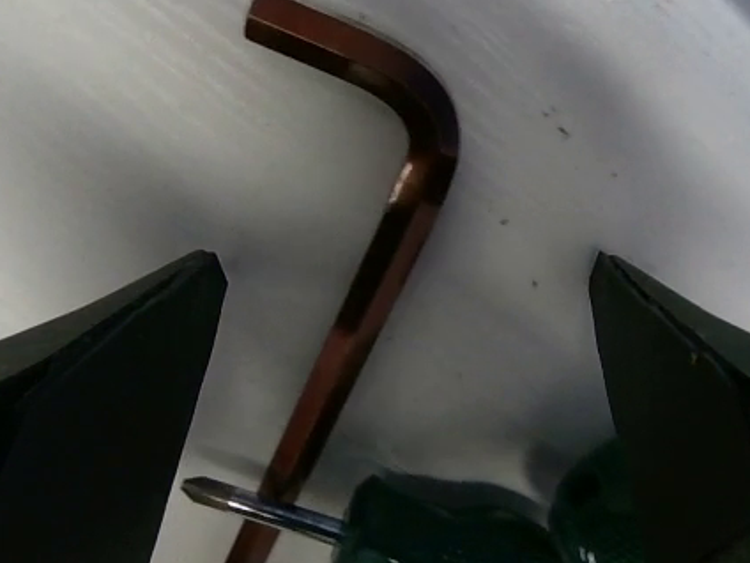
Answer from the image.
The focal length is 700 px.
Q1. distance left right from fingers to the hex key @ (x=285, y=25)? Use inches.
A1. It comes to 0.8 in left.

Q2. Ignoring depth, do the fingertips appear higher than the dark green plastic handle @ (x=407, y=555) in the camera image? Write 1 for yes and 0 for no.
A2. 1.

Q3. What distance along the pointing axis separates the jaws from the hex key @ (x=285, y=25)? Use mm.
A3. That'd be 22 mm.

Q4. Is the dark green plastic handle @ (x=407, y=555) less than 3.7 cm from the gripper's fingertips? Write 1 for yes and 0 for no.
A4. 0

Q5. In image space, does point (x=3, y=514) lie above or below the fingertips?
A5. In the camera image, point (x=3, y=514) is below the fingertips.

